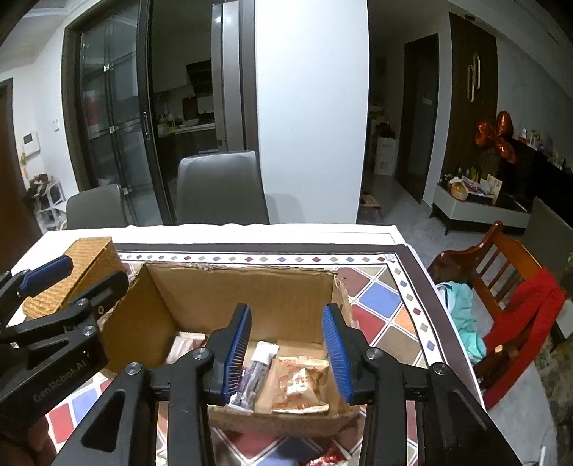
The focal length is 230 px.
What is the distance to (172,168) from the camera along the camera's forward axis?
10.020 ft

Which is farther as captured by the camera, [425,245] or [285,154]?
[425,245]

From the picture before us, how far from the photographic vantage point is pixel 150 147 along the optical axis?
130.5 cm

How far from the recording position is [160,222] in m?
1.689

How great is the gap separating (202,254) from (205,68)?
3.384 meters

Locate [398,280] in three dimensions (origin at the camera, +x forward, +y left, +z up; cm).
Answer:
(42.7, -22.7, -9.3)

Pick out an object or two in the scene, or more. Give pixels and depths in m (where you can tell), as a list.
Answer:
- box (245, 293): 0.256 m
- wooden chair (510, 285)
- orange-and-white snack bag (302, 384): 0.222 m
- red snack packet (321, 465)
- clear packet (255, 376)

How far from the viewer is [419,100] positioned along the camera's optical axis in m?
2.280

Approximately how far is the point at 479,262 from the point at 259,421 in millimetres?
785

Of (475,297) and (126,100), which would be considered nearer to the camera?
(475,297)

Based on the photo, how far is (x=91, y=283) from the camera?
0.333 meters

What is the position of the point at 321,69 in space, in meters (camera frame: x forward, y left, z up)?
(0.990, -0.182, 0.852)

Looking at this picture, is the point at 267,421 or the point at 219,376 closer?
the point at 219,376

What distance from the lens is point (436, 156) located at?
203.1 cm

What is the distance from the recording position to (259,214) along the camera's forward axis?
3.259 ft

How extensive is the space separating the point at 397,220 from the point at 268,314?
218.7 centimetres

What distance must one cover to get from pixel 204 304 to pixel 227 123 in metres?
1.369

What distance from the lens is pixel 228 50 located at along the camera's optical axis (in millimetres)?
1061
